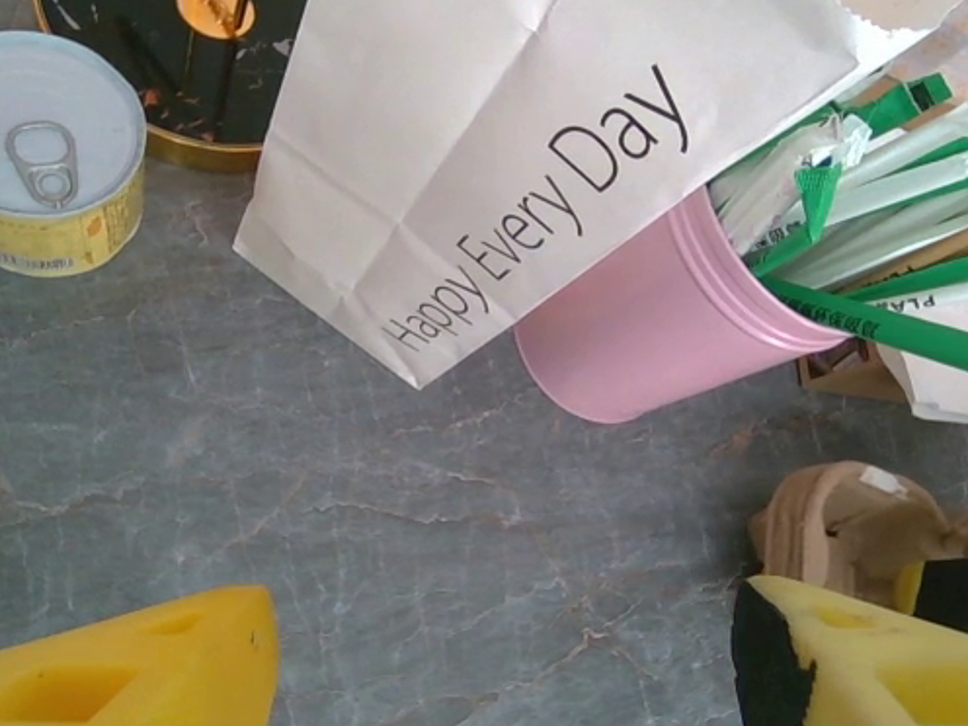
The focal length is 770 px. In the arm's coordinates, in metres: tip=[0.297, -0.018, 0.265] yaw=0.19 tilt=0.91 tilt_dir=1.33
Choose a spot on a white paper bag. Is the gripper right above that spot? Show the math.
White paper bag: at (520, 100)
Going straight down, the gripper lands at: (214, 617)
Error right in the picture ≈ 0.036 m
Error up in the picture ≈ 0.125 m
Picture right, in the arm's axes = (cos(yaw), sin(yaw)) = (cos(0.19), sin(0.19)) = (0.982, 0.189)
Picture up, in the arm's axes = (-sin(yaw), cos(yaw)) = (-0.189, 0.982)
Move = error right × picture right + error up × picture up = 0.036 × (0.982, 0.189) + 0.125 × (-0.189, 0.982) = (0.012, 0.130) m
Target = tip + move = (0.297, -0.018) + (0.012, 0.130) = (0.309, 0.112) m
Distance to move = √(0.012² + 0.130²) = 0.131 m
Lined up (within 0.02 m)? 0.131 ≥ 0.02, so no
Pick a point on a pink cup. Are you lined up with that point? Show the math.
Pink cup: at (656, 334)
Going straight down, the gripper lands at: (214, 617)
Error right in the picture ≈ 0.152 m
Error up in the picture ≈ 0.110 m
Picture right, in the arm's axes = (cos(yaw), sin(yaw)) = (cos(0.19), sin(0.19)) = (0.982, 0.189)
Picture up, in the arm's axes = (-sin(yaw), cos(yaw)) = (-0.189, 0.982)
Move = error right × picture right + error up × picture up = 0.152 × (0.982, 0.189) + 0.110 × (-0.189, 0.982) = (0.128, 0.137) m
Target = tip + move = (0.297, -0.018) + (0.128, 0.137) = (0.425, 0.119) m
Distance to move = √(0.128² + 0.137²) = 0.187 m
Lined up (within 0.02 m)? 0.187 ≥ 0.02, so no
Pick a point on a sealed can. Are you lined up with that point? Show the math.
Sealed can: at (28, 149)
Going straight down, the gripper lands at: (214, 617)
Error right in the picture ≈ -0.090 m
Error up in the picture ≈ 0.159 m
Picture right, in the arm's axes = (cos(yaw), sin(yaw)) = (cos(0.19), sin(0.19)) = (0.982, 0.189)
Picture up, in the arm's axes = (-sin(yaw), cos(yaw)) = (-0.189, 0.982)
Move = error right × picture right + error up × picture up = -0.090 × (0.982, 0.189) + 0.159 × (-0.189, 0.982) = (-0.118, 0.139) m
Target = tip + move = (0.297, -0.018) + (-0.118, 0.139) = (0.179, 0.121) m
Distance to move = √((-0.118)² + 0.139²) = 0.182 m
Lined up (within 0.02 m)? 0.182 ≥ 0.02, so no
